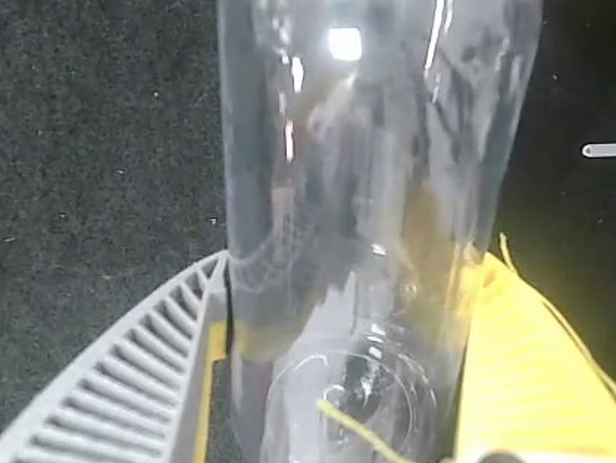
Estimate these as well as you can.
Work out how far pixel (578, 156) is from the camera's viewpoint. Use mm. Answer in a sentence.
The distance between the lens and pixel (578, 156) is 185 mm.
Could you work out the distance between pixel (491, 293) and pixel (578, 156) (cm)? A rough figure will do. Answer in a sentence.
As the crow flies, pixel (491, 293) to pixel (578, 156) is 9 cm.
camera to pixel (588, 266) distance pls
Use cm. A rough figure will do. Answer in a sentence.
Pixel (588, 266) sits 19 cm from the camera.
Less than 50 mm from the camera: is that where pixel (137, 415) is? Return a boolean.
false
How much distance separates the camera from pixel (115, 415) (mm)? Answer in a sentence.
The range from the camera to pixel (115, 415) is 93 mm.
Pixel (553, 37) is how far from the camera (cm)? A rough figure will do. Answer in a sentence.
The estimated depth of pixel (553, 37) from the camera is 18 cm.
